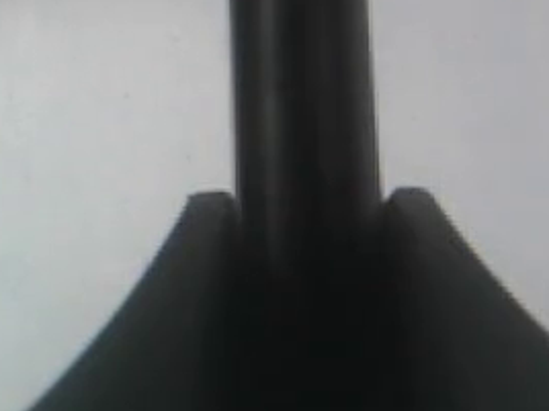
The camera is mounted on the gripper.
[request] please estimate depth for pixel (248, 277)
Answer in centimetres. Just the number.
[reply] 11.2
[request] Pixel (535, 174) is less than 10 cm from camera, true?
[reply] No
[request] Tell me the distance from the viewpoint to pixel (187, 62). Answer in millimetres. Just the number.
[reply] 234
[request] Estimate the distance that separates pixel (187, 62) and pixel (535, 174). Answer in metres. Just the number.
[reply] 0.083
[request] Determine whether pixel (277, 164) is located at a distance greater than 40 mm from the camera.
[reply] Yes
